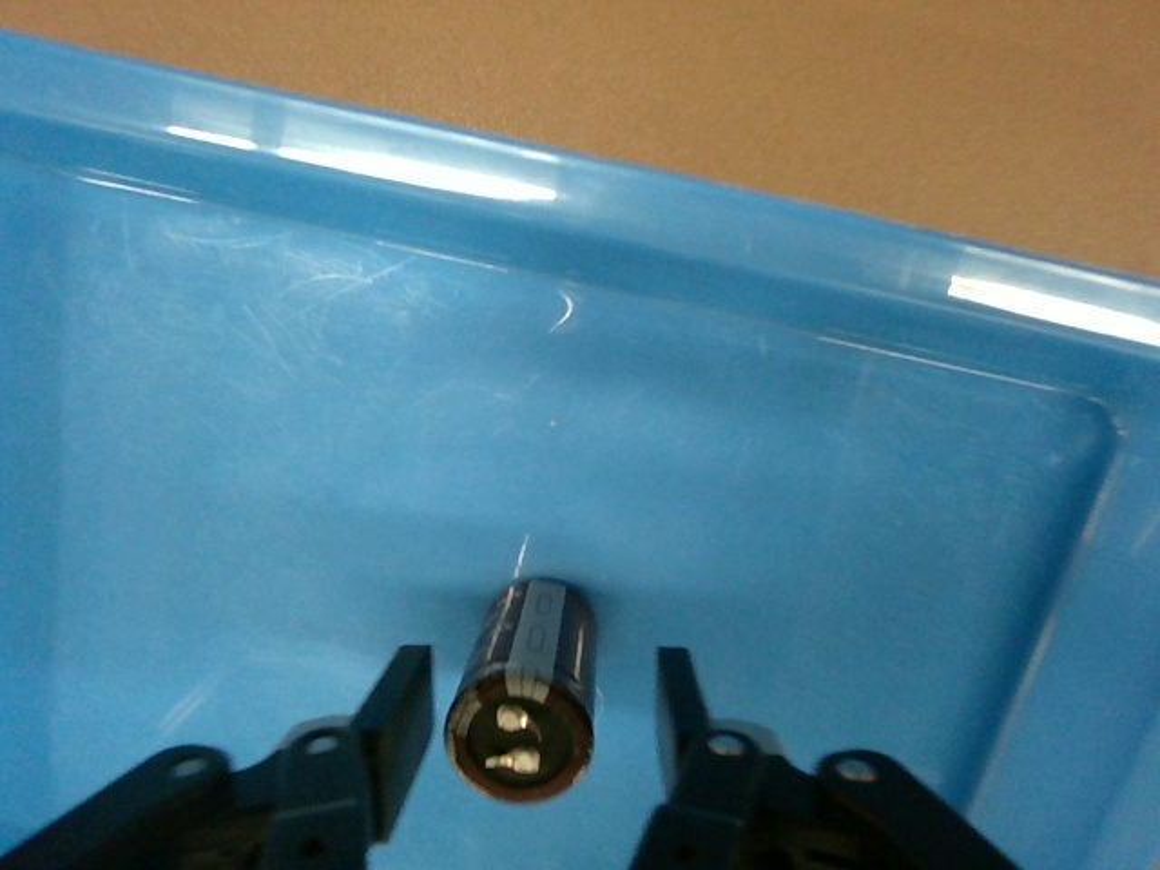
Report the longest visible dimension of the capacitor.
roughly 5.2 centimetres

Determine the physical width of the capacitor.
roughly 2.7 centimetres

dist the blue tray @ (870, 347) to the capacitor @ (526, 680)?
roughly 10.8 centimetres

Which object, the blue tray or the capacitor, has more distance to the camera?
the blue tray

